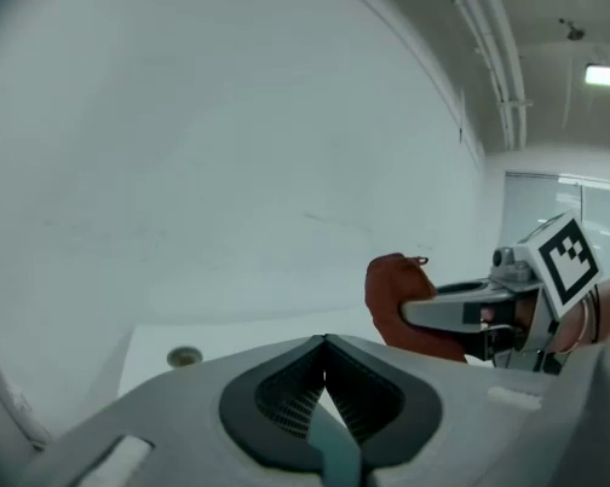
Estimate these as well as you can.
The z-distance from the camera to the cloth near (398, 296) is 7 inches.
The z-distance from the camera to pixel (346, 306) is 27 inches.
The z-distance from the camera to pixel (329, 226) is 23 inches.
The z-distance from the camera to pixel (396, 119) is 27 inches.
